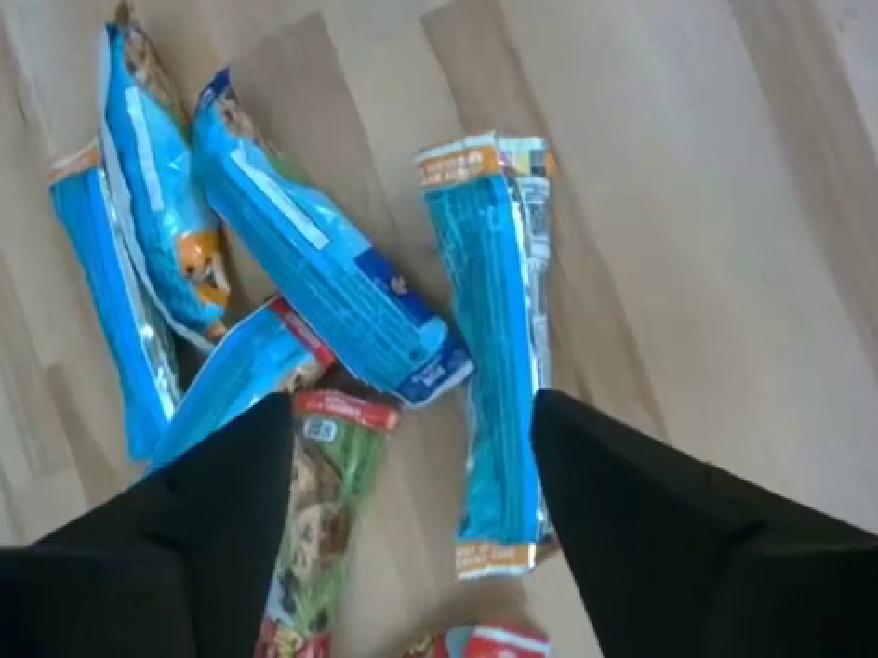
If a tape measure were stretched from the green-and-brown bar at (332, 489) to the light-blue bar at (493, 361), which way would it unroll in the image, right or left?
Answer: right
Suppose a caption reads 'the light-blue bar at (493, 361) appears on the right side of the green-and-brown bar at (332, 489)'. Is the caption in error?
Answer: no
